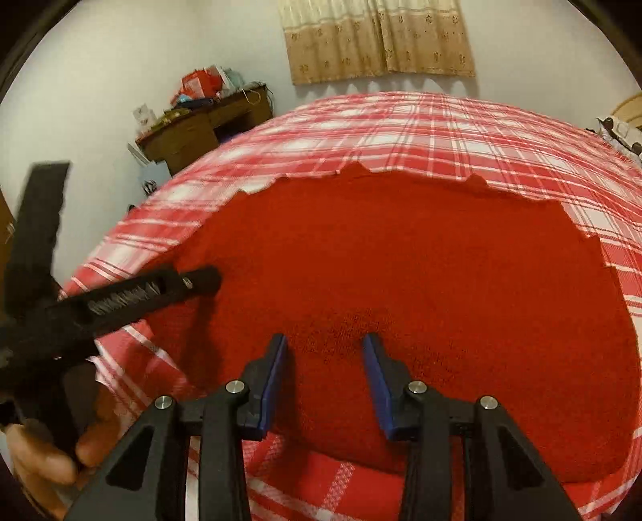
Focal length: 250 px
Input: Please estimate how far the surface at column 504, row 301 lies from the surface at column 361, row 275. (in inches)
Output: 3.6
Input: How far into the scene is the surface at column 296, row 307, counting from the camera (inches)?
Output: 5.7
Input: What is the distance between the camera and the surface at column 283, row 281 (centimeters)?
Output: 16.0
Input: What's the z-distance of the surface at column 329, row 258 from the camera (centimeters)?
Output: 16.6
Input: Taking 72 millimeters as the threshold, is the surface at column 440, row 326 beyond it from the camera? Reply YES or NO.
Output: YES
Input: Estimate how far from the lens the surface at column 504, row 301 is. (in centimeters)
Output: 11.8
